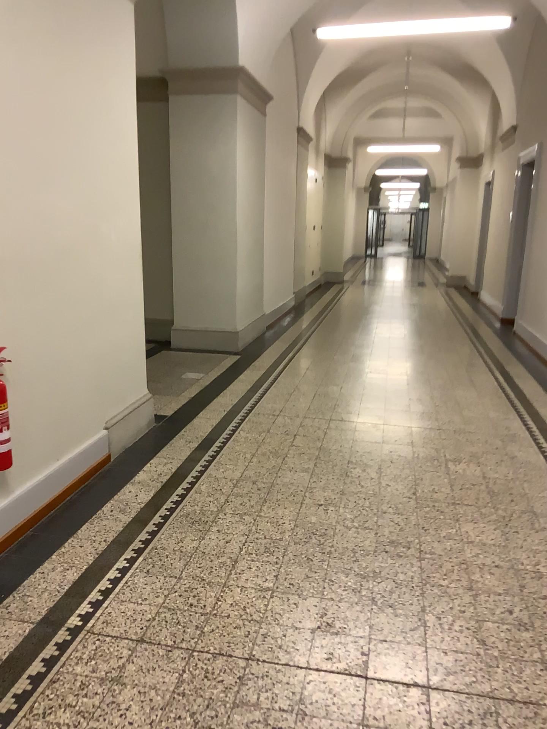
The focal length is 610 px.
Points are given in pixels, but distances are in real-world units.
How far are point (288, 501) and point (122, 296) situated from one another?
1697 millimetres

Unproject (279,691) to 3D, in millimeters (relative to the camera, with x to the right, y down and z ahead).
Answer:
(22, 1072, 1938)

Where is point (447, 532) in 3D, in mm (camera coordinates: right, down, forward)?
(849, 855, 2947)

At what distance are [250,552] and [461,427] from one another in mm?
2269

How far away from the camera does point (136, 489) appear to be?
11.0ft

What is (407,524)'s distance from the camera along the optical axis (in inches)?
119

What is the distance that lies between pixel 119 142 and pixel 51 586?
2530 millimetres

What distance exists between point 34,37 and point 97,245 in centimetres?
110

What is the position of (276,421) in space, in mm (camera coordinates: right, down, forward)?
(29, 482, 4500)

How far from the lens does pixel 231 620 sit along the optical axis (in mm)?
2273

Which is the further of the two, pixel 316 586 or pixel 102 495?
pixel 102 495

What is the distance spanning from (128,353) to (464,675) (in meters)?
2.78

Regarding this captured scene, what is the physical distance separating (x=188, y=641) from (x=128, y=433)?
2049 millimetres

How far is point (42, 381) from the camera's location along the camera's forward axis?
3016 millimetres

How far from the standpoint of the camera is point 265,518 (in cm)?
307

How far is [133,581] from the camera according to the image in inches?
99.0

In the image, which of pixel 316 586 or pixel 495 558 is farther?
pixel 495 558

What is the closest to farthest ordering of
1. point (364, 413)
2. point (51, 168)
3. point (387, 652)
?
point (387, 652) → point (51, 168) → point (364, 413)

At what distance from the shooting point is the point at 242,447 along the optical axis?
4.01m

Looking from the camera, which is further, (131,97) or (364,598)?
(131,97)

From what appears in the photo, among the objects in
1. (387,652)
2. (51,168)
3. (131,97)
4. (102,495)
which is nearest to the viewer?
(387,652)

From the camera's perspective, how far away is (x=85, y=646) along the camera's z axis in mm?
2123

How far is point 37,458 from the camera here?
299 centimetres
